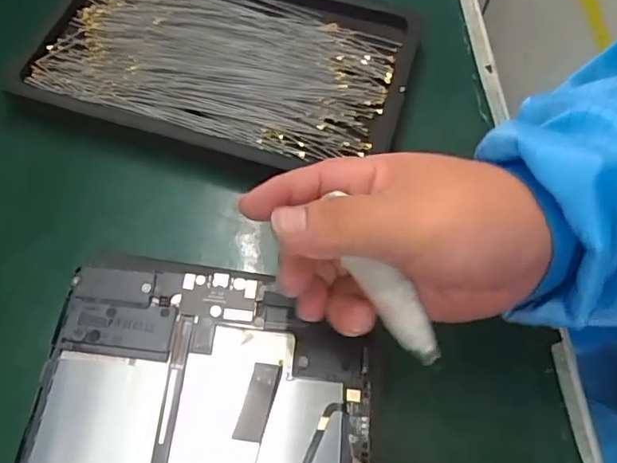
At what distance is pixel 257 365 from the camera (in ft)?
0.847

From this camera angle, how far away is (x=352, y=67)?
13.98 inches

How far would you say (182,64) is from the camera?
346mm

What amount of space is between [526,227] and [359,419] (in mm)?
112

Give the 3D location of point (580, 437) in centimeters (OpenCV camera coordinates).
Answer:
(12.9, 9.8, 27.9)

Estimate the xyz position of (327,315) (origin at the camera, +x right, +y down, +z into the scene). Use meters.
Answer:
(0.007, 0.035, 0.234)

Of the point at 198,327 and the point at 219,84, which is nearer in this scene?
the point at 198,327

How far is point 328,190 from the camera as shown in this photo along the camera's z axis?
0.218 m

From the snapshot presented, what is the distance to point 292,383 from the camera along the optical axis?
0.256 metres

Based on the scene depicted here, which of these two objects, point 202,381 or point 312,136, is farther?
point 312,136

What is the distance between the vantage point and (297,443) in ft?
0.803

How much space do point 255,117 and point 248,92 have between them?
18mm

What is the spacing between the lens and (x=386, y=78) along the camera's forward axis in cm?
35.7

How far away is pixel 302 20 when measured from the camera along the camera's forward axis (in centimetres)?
37.6

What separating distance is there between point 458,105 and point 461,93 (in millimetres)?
12

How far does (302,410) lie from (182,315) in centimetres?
7.1

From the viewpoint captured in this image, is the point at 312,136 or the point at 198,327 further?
the point at 312,136

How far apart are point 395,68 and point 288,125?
0.086m

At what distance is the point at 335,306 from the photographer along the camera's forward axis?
0.765ft

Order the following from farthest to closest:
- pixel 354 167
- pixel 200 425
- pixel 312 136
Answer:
pixel 312 136
pixel 200 425
pixel 354 167

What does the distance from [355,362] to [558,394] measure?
0.351 feet

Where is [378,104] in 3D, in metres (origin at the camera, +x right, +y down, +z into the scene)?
(0.043, -0.080, 0.346)

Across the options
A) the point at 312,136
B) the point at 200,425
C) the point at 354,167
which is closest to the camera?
the point at 354,167
